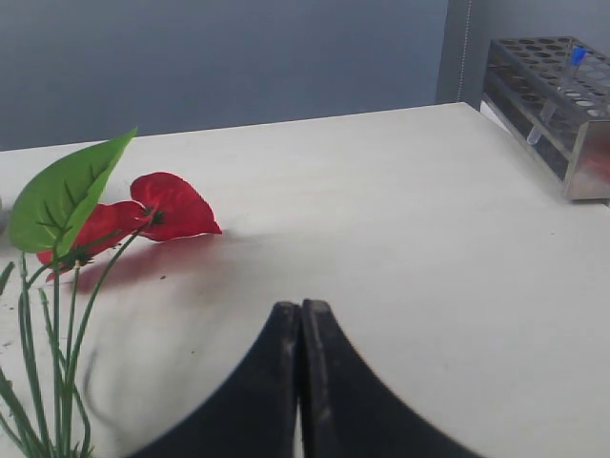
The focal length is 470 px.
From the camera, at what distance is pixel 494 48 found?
0.66 metres

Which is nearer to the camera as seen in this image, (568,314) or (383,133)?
(568,314)

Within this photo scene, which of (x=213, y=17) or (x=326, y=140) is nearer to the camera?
(x=326, y=140)

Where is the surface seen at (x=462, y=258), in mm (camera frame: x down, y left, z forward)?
(43, -142, 421)

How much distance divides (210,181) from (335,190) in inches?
6.05

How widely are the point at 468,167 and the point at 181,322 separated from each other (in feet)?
1.23

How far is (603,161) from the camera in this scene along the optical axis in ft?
1.51

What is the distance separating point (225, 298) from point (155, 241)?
11.6cm

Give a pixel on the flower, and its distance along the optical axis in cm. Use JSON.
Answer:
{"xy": [172, 205], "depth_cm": 40.3}

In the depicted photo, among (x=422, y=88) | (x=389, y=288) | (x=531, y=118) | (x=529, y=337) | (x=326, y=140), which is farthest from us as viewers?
(x=422, y=88)

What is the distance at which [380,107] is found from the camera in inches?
42.02

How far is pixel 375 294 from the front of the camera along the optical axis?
1.272 feet

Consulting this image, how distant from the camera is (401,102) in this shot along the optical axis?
3.525 feet

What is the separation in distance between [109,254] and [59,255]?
0.14 m

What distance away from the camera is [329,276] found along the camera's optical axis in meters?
0.41

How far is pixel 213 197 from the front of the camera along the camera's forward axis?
0.53 metres

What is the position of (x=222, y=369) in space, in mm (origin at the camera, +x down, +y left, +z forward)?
(113, 57, 333)

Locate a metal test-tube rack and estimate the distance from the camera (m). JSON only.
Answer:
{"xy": [561, 105], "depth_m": 0.490}

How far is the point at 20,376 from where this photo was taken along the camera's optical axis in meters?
0.34
